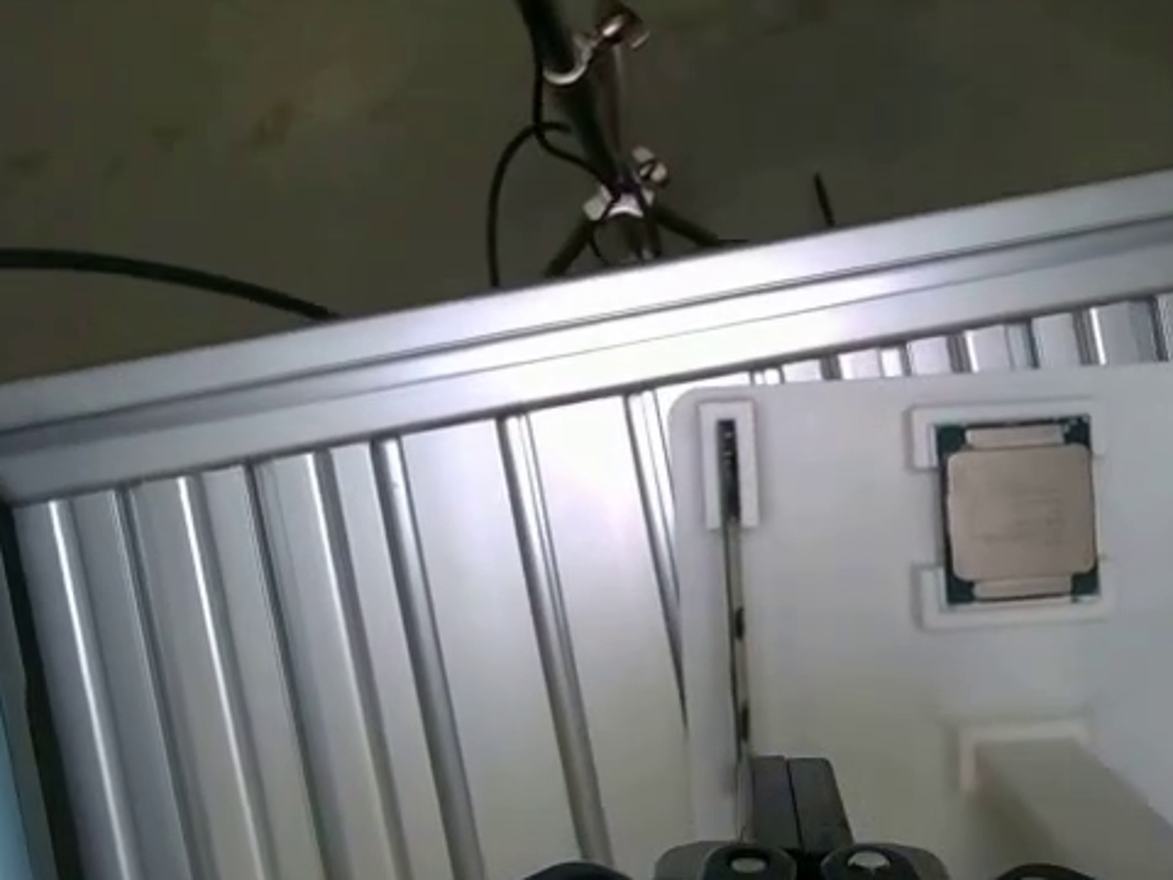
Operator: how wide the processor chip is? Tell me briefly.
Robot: Somewhere near 4.3 centimeters.
